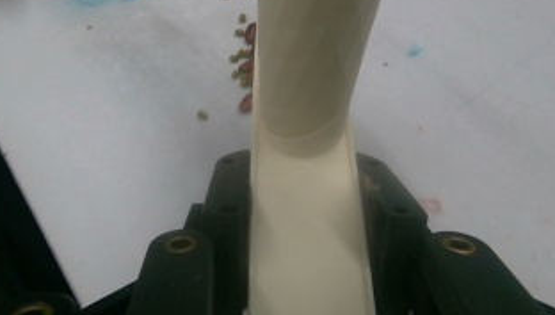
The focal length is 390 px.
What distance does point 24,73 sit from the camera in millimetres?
223

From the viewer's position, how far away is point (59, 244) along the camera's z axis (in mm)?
170

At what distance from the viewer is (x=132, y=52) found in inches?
9.24

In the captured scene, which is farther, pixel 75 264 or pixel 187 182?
pixel 187 182

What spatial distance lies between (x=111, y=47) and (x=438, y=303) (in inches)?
9.22

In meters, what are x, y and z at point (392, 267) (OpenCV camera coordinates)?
(0.024, 0.023, 0.081)

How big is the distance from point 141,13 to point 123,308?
230 mm

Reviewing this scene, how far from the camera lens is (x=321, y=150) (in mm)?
102

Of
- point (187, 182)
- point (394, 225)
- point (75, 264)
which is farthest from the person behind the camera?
point (187, 182)

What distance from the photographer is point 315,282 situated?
0.267ft

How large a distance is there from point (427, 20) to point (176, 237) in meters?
0.244

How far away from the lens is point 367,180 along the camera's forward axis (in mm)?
96

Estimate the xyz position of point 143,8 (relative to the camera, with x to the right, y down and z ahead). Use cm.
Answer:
(-8.9, -9.9, 25.7)

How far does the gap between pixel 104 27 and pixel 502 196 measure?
25.0 centimetres

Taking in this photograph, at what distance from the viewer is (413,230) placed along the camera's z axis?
0.079 metres

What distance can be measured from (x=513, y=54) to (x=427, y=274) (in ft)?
0.750

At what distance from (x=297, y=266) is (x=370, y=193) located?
0.025m

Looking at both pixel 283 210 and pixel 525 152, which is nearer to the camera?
pixel 283 210

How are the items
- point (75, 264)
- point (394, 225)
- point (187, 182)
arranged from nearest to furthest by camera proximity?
point (394, 225) < point (75, 264) < point (187, 182)

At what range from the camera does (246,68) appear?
0.228 meters

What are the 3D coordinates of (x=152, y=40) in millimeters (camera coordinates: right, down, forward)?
(-78, -73, 241)

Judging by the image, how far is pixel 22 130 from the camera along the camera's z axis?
0.202m

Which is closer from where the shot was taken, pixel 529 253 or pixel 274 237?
pixel 274 237
